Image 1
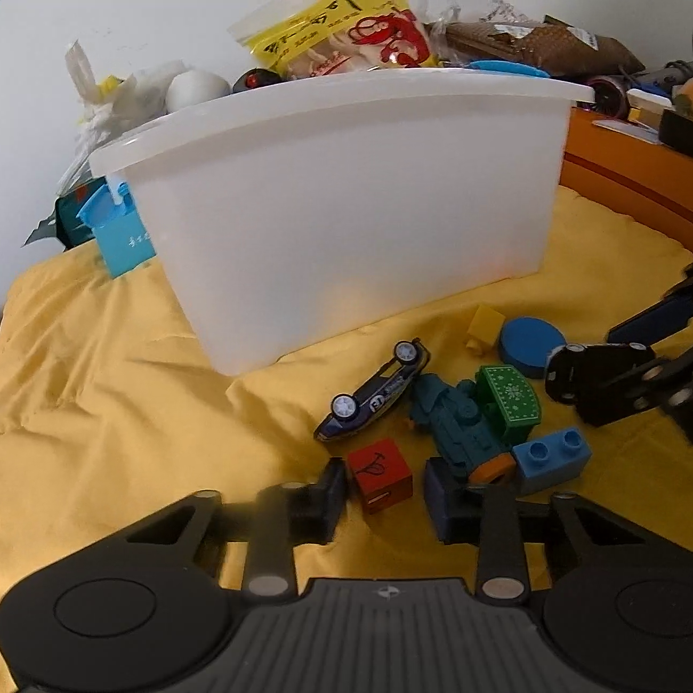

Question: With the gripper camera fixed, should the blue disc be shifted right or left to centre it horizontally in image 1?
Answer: left

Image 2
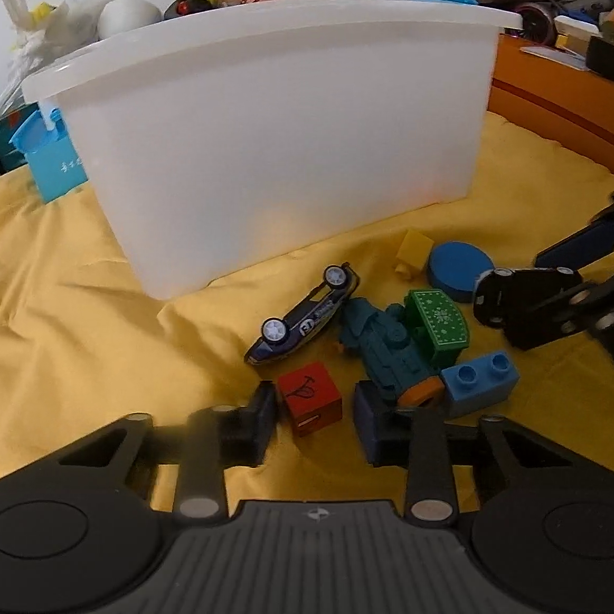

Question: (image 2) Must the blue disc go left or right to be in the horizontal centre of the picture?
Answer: left

